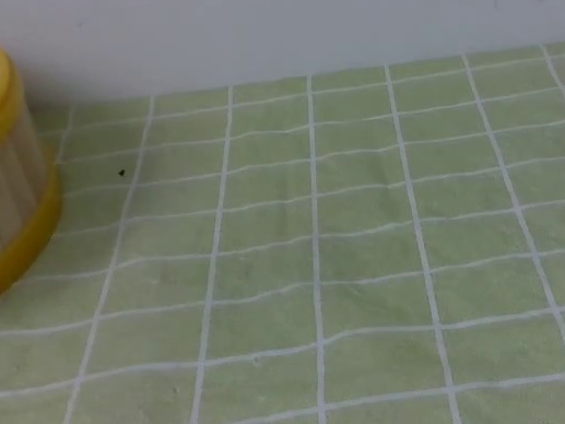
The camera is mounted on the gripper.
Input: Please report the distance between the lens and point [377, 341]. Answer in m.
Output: 0.385
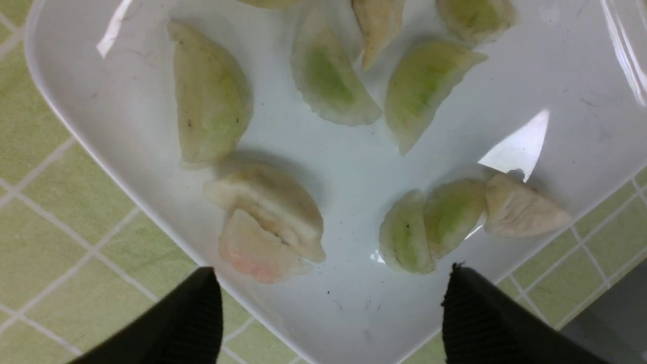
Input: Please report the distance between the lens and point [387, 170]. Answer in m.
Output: 0.226
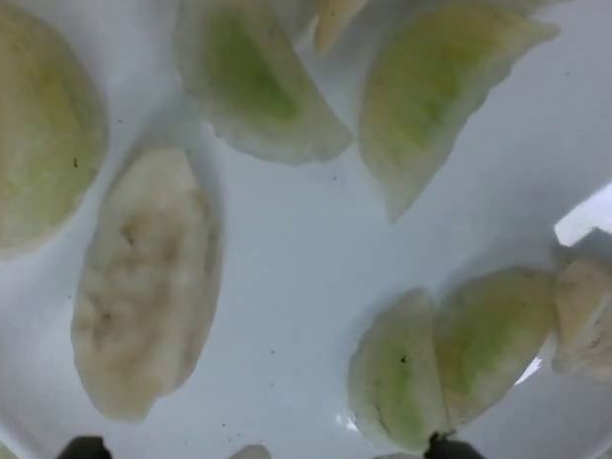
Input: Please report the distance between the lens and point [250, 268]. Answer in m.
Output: 0.219
